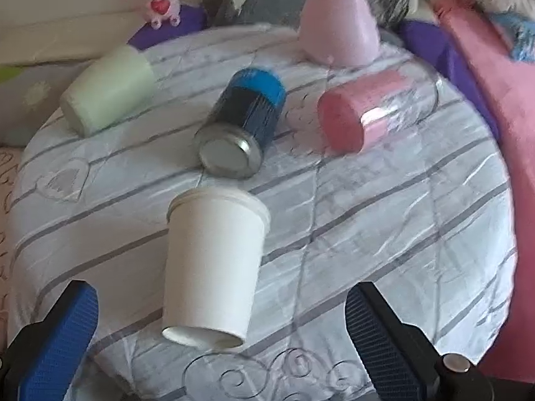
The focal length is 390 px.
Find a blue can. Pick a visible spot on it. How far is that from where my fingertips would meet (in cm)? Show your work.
Where the fingertips would meet: at (223, 293), depth ≈ 12.9 cm
Blue can: at (241, 120), depth ≈ 32.7 cm
Forward = object depth - fingertip depth = 32.7 - 12.9 = 19.8 cm
Right of the fingertips ≈ 1.7 cm
Down from the fingertips ≈ -9.4 cm
Distance = sqrt(forward^2 + right^2 + down^2) = sqrt(19.8^2 + 1.7^2 + (-9.4)^2) = 22.0 cm
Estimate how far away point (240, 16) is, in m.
1.034
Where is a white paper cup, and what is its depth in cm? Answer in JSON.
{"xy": [212, 268], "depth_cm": 22.7}
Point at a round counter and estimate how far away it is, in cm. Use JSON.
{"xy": [414, 221], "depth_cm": 29.2}
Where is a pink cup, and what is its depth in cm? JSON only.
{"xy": [362, 112], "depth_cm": 32.1}
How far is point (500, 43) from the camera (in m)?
0.831
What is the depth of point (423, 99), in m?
0.348
